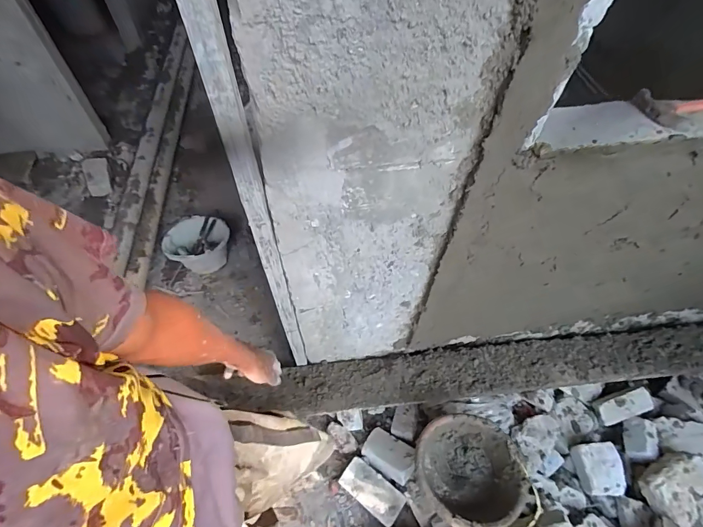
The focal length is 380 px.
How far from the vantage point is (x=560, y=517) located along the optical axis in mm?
1014

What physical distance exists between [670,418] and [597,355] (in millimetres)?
293

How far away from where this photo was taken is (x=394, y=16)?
0.43 meters

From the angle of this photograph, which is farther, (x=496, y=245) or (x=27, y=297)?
(x=496, y=245)

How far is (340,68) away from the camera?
0.47 m

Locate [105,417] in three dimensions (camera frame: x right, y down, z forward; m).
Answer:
(-0.146, 0.092, 0.225)

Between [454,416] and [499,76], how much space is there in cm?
87.1

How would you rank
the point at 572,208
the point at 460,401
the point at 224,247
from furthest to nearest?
the point at 224,247
the point at 460,401
the point at 572,208

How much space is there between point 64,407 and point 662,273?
134.7 cm

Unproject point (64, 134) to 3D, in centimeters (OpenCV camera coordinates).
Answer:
(-137.2, -61.3, 183.4)

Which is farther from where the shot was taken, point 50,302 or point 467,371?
point 467,371

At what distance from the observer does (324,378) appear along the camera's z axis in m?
1.24

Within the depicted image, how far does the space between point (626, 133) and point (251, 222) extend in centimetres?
65.0

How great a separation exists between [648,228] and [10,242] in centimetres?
106.4

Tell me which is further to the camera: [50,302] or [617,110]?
[617,110]

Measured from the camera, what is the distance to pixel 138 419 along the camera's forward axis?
266 mm

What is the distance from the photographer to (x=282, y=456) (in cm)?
65.4

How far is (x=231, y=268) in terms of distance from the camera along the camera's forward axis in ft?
5.29

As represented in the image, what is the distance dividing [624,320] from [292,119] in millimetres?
1420

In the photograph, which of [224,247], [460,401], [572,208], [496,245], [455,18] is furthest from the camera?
[224,247]

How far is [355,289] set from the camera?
914mm

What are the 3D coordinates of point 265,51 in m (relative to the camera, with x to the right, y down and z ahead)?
(-0.099, -0.245, 0.444)

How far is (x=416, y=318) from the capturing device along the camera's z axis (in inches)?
43.03
